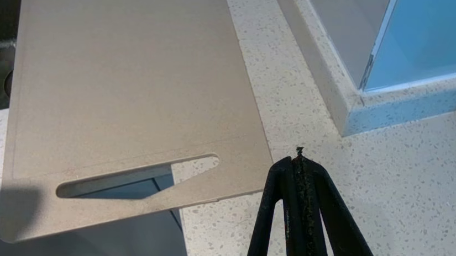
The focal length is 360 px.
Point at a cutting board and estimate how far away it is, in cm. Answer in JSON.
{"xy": [132, 96], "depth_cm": 38.5}
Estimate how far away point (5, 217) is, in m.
0.323
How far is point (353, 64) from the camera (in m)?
0.322
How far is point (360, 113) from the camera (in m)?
0.328
